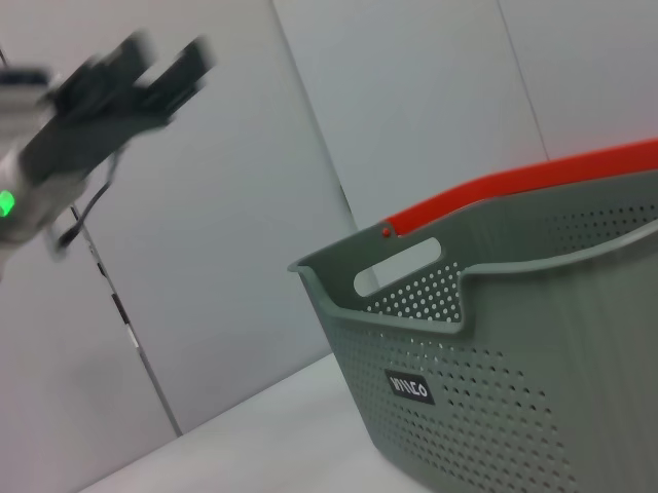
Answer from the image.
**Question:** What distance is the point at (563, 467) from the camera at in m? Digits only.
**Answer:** 0.333

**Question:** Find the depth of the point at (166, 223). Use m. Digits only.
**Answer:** 0.866

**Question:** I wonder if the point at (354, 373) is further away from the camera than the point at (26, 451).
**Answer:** no

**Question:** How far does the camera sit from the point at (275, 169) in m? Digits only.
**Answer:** 0.925

